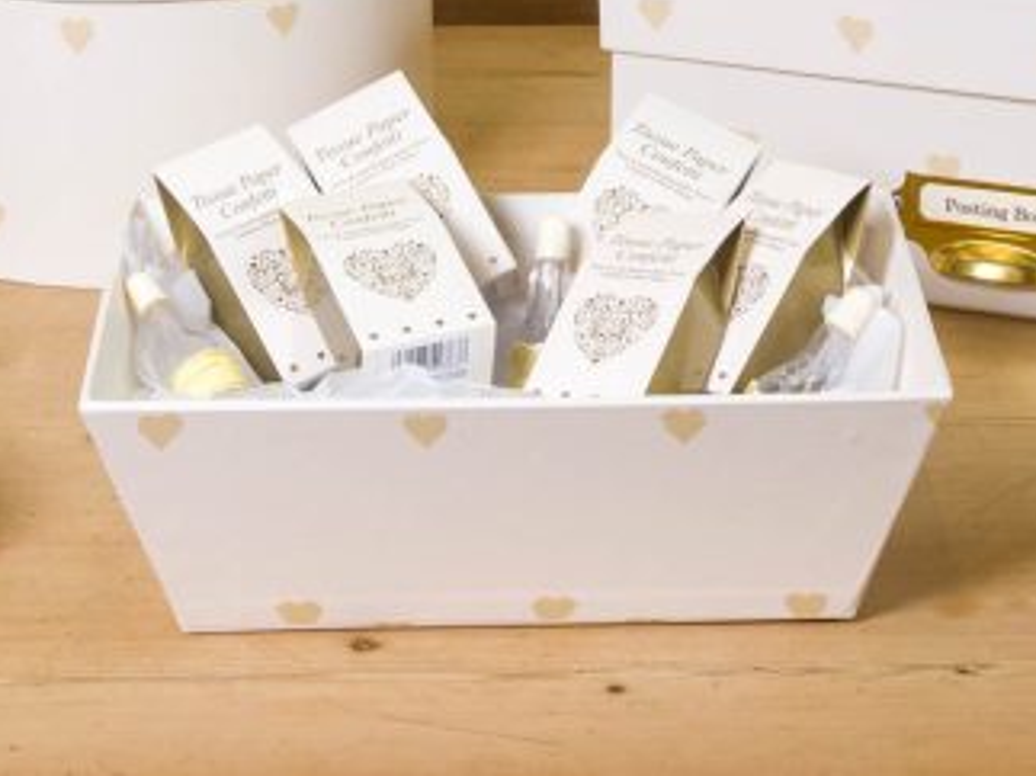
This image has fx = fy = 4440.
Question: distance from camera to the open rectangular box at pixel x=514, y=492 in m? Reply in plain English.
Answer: Approximately 1.39 meters.

